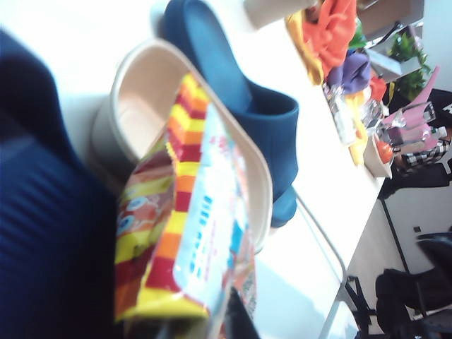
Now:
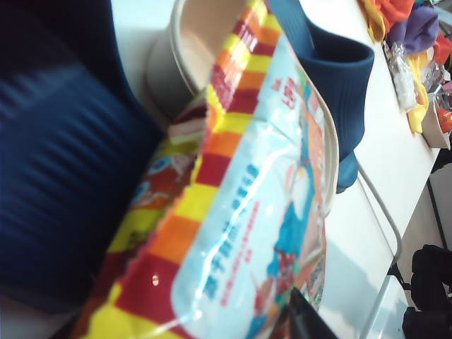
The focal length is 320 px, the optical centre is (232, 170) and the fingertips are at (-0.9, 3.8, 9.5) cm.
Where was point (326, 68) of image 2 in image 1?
[256, 120]
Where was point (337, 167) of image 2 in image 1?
[270, 203]
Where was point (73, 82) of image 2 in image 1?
[24, 152]
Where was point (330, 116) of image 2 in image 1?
[262, 160]
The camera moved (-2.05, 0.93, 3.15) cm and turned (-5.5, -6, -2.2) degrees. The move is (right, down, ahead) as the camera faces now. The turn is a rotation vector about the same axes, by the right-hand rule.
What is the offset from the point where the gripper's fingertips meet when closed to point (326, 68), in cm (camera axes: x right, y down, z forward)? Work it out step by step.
Match in image 1: (256, 120)
Lens distortion: small
Without the rotation = (256, 120) rotated by (5.5, 6, 2.2) degrees = (294, 89)
Disparity in x = 294 - 326 = -32 px
Pixels from centre = 294 - 232 = 62 px
Depth = (focal length · move right - pixels from centre · move ahead) / disparity = (320 · (-2.05) - 62 · 3.15) / (-32) = (-656 - 195.3) / (-32) = -851.3 / (-32) = 26.6 cm
Right of the camera = (x - centre x) · depth / focal length = (326 - 232) · 26.6 / 320 = 7.8 cm
Down from the camera = (y - centre y) · depth / focal length = (68 - 170) · 26.6 / 320 = -8.5 cm
From the fingertips = (right, down, depth) - fingertips = (7.8, -8.5, 26.6) - (-0.9, 3.8, 9.5) = (8.7, -12.3, 17.1) cm
Between the fingers? no
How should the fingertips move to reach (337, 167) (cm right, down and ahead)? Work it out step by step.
Match in image 1: (270, 203)
Lens distortion: small
Without the rotation = (270, 203) rotated by (5.5, 6, 2.2) degrees = (304, 175)
Disparity in x = 304 - 337 = -33 px
Pixels from centre = 304 - 232 = 72 px
Depth = (focal length · move right - pixels from centre · move ahead) / disparity = (320 · (-2.05) - 72 · 3.15) / (-33) = (-656 - 226.8) / (-33) = -882.8 / (-33) = 26.8 cm
Right of the camera = (x - centre x) · depth / focal length = (337 - 232) · 26.8 / 320 = 8.8 cm
Down from the camera = (y - centre y) · depth / focal length = (167 - 170) · 26.8 / 320 = -0.3 cm
From the fingertips = (right, down, depth) - fingertips = (8.8, -0.3, 26.8) - (-0.9, 3.8, 9.5) = (9.7, -4.1, 17.3) cm
Between the fingers? no
